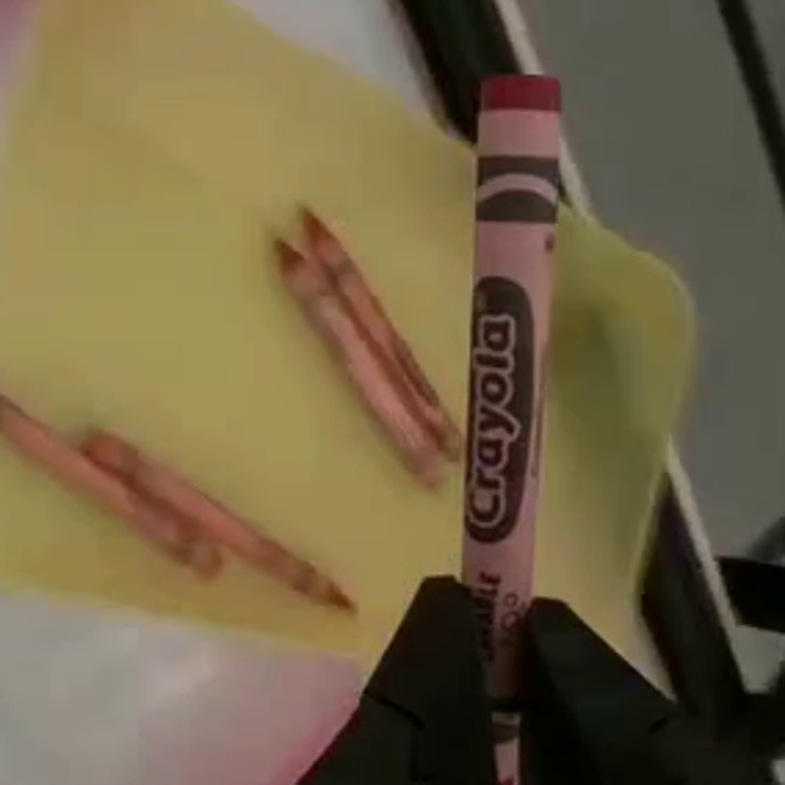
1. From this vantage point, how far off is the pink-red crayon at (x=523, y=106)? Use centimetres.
8.9 cm, roughly.
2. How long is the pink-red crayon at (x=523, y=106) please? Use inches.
I make the pink-red crayon at (x=523, y=106) about 2.5 in.
